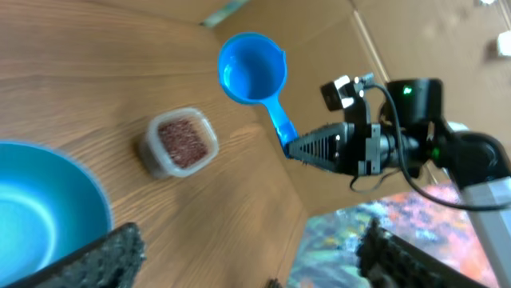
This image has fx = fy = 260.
how much further does the gripper need to advance to be level with the blue scoop at x=252, y=67
A rough figure will do. Answer: 12 inches
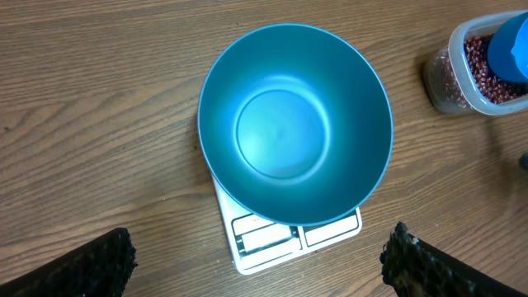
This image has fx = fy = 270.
how much further does the gripper need to advance to be level with the scale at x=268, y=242
A rough figure will do. Answer: 5 inches
